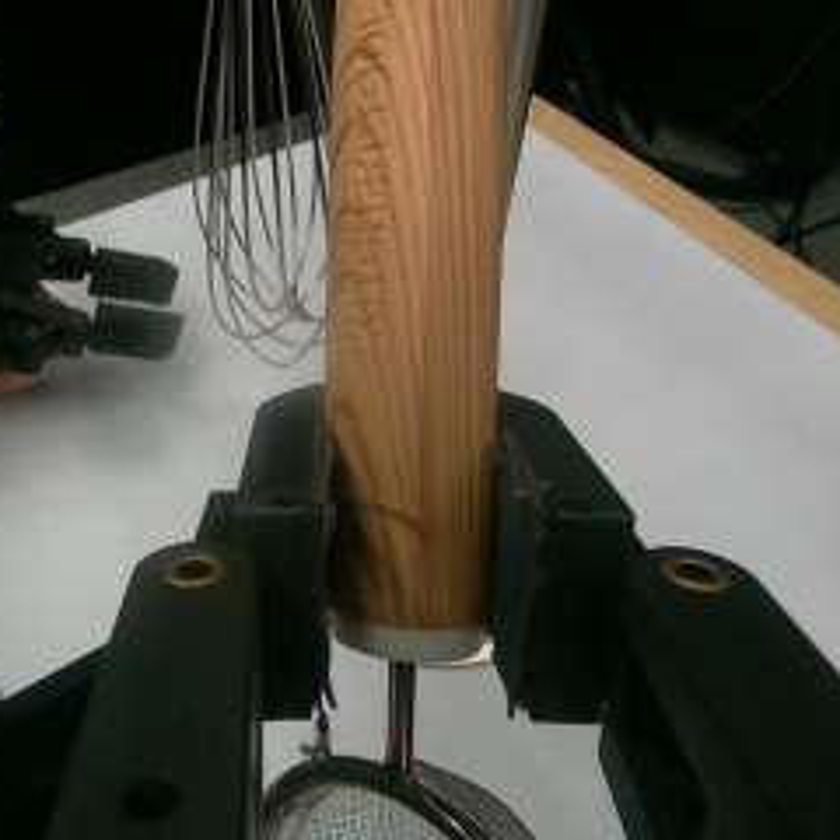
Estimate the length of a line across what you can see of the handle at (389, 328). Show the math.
Physical size ≈ 2.0 cm
Endpoints: (330, 327), (494, 332)
Size in pixels = sqrt((494 - 330)^2 + (332 - 327)^2) = 164 px
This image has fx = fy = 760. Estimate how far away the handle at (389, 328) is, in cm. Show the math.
Distance from the camera = focal length * physical size / size in pixels = 760 * 2.0 / 164 = 9.3 cm
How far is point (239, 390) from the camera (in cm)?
39.5
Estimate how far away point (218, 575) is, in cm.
7.1
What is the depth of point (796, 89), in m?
1.372
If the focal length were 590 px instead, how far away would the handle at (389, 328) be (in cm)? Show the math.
Distance from the camera = focal length * physical size / size in pixels = 590 * 2.0 / 164 = 7.2 cm
